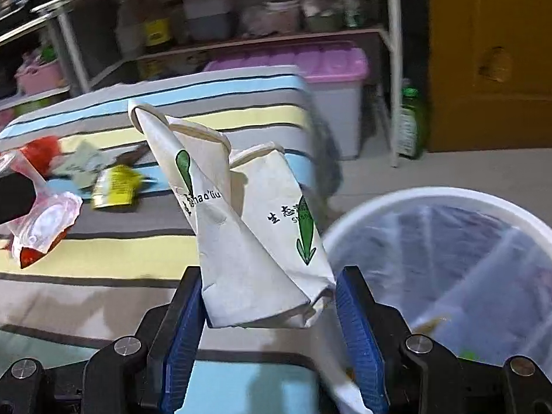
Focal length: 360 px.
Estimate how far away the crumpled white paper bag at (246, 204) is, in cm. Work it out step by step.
Real size ≈ 3.6 cm
Opposite edges: (191, 226), (298, 184)
Size in the image = √((298 − 191)² + (226 − 184)²) = 115 px
Distance from the camera = focal length × real size ÷ size in the image = 360 × 3.6 ÷ 115 = 11.3 cm
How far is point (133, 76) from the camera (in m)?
1.387
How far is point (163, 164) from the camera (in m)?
0.107
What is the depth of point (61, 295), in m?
0.232
